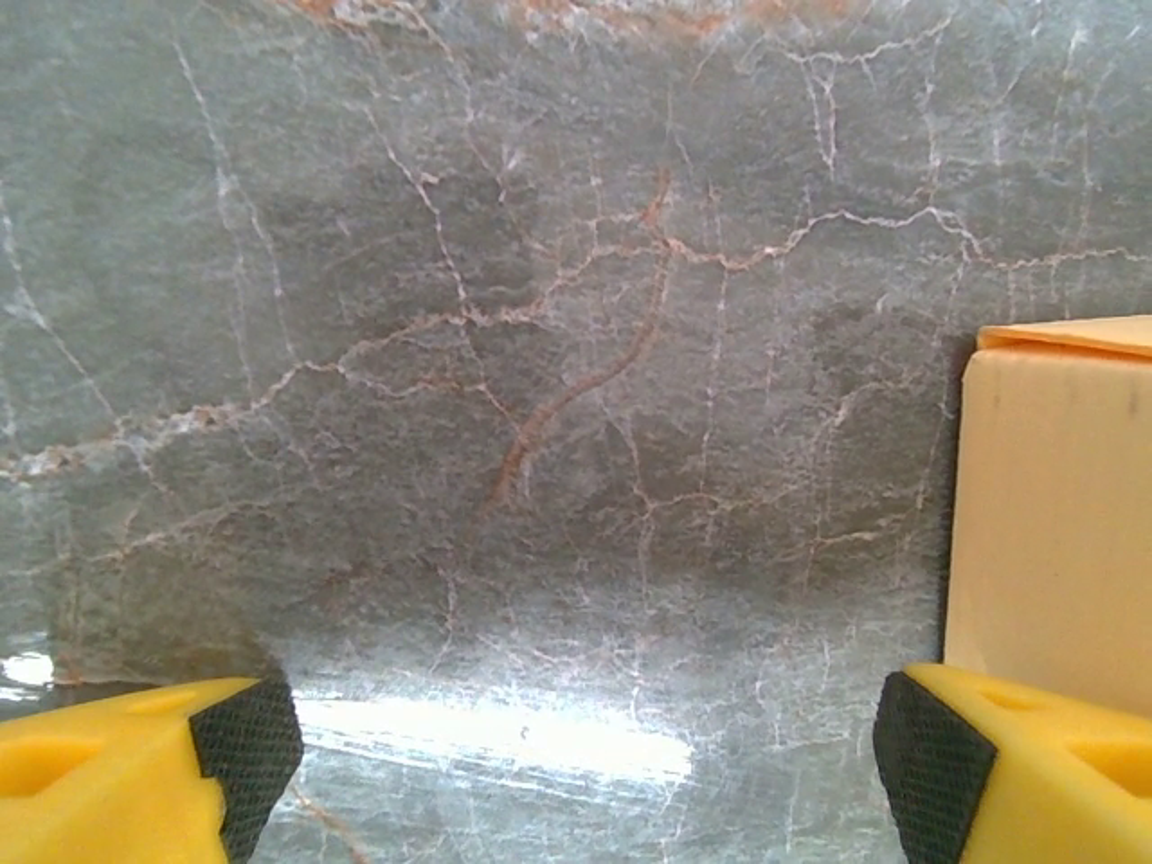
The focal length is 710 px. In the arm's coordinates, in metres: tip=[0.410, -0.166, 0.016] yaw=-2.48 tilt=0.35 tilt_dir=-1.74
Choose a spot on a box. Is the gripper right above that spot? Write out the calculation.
Box: at (1050, 589)
Going straight down, the gripper lands at: (566, 673)
Gap right in the picture ~ 0.057 m
Gap up in the picture ~ 0.015 m
Picture right, in the arm's axes = (cos(yaw), sin(yaw)) = (cos(-2.48), sin(-2.48)) = (-0.789, -0.614)
Picture up, in the arm's axes = (-sin(yaw), cos(yaw)) = (0.614, -0.789)
Move = gap right * picture right + gap up * picture up = 0.057 * (-0.789, -0.614) + 0.015 * (0.614, -0.789) = (-0.036, -0.047) m
Goal = tip + move = (0.410, -0.166) + (-0.036, -0.047) = (0.374, -0.213) m
Length of the move = sqrt((-0.036)**2 + (-0.047)**2) = 0.059 m
Lined up (within 0.02 m)? 0.059 >= 0.02, so no
